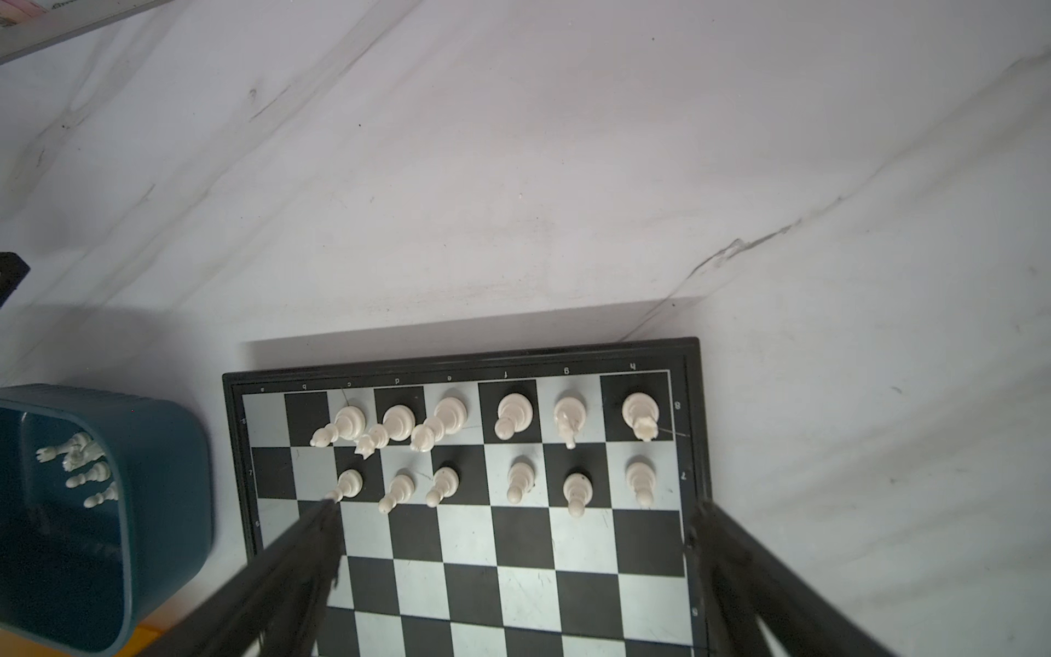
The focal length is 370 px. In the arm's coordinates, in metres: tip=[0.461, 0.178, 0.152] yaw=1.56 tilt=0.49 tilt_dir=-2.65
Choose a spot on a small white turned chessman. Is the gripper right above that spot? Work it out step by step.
Small white turned chessman: at (446, 420)
Going straight down, the gripper lands at: (559, 400)
Gap right in the image ≈ -0.064 m
Gap up in the image ≈ -0.013 m
Image right, in the arm's axes = (cos(yaw), sin(yaw)) = (cos(1.56), sin(1.56)) = (0.011, 1.000)
Image up, in the arm's axes = (-sin(yaw), cos(yaw)) = (-1.000, 0.011)
Move = gap right × image right + gap up × image up = -0.064 × (0.011, 1.000) + (-0.013) × (-1.000, 0.011) = (0.012, -0.064) m
Target = tip + move = (0.461, 0.178) + (0.012, -0.064) = (0.473, 0.114) m
Length of the move = √(0.012² + (-0.064)²) = 0.065 m
Lined up (within 0.02 m)? 0.065 ≥ 0.02, so no
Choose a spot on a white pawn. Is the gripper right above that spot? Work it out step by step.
White pawn: at (516, 409)
Going straight down, the gripper lands at: (559, 400)
Gap right in the image ≈ -0.024 m
Gap up in the image ≈ -0.005 m
Image right, in the arm's axes = (cos(yaw), sin(yaw)) = (cos(1.56), sin(1.56)) = (0.011, 1.000)
Image up, in the arm's axes = (-sin(yaw), cos(yaw)) = (-1.000, 0.011)
Move = gap right × image right + gap up × image up = -0.024 × (0.011, 1.000) + (-0.005) × (-1.000, 0.011) = (0.005, -0.024) m
Target = tip + move = (0.461, 0.178) + (0.005, -0.024) = (0.466, 0.154) m
Length of the move = √(0.005² + (-0.024)²) = 0.025 m
Lined up (within 0.02 m)? 0.025 ≥ 0.02, so no
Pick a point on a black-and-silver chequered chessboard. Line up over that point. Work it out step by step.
Black-and-silver chequered chessboard: at (479, 576)
Going straight down, the gripper lands at: (559, 400)
Gap right in the image ≈ -0.051 m
Gap up in the image ≈ -0.109 m
Image right, in the arm's axes = (cos(yaw), sin(yaw)) = (cos(1.56), sin(1.56)) = (0.011, 1.000)
Image up, in the arm's axes = (-sin(yaw), cos(yaw)) = (-1.000, 0.011)
Move = gap right × image right + gap up × image up = -0.051 × (0.011, 1.000) + (-0.109) × (-1.000, 0.011) = (0.108, -0.052) m
Target = tip + move = (0.461, 0.178) + (0.108, -0.052) = (0.569, 0.126) m
Length of the move = √(0.108² + (-0.052)²) = 0.120 m
Already lined up (within 0.02 m)? 0.120 ≥ 0.02, so no
